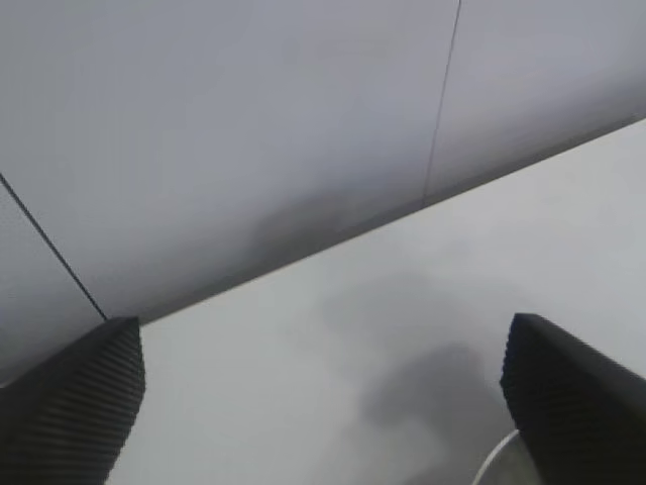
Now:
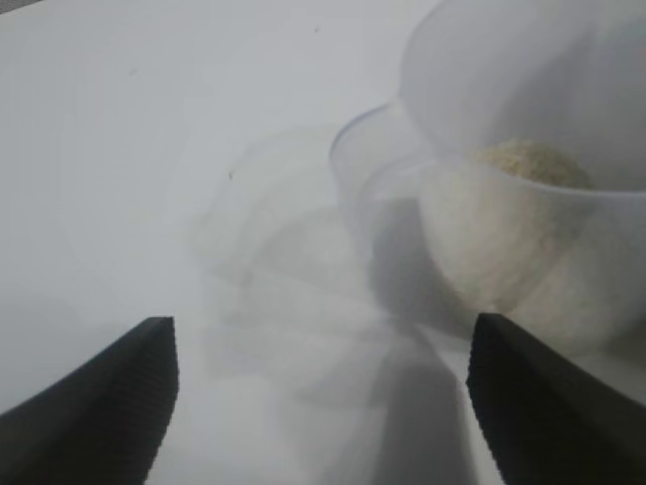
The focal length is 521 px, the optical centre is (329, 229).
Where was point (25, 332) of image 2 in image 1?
out of view
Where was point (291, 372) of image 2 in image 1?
out of view
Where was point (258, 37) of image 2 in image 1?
[173, 456]
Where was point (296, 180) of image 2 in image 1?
out of view
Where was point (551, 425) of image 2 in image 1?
on the gripper
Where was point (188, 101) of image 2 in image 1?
out of view
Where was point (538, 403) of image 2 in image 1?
on the gripper
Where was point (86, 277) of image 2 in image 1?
out of view
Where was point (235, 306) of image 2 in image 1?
out of view
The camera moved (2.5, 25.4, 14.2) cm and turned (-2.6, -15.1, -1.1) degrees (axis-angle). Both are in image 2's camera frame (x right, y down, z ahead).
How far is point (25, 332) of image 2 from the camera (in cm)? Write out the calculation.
In image 1: out of view, so can't triangulate
Depth ~ 18.6 cm
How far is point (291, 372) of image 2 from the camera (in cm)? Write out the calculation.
In image 1: out of view, so can't triangulate
Depth ~ 15.8 cm
